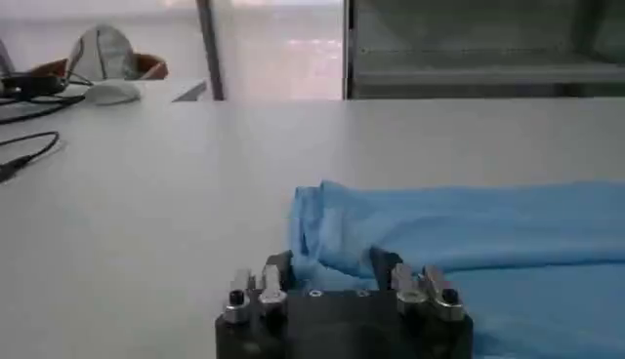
camera-to-point at (498,23) minus camera-to-blue cloth at (469,254)? about 106.1 cm
Depth check: is the point at (207,20) in front of the point at (555,205) from the camera's point of view? no
please estimate depth for the point at (103,184) about 34.8 cm
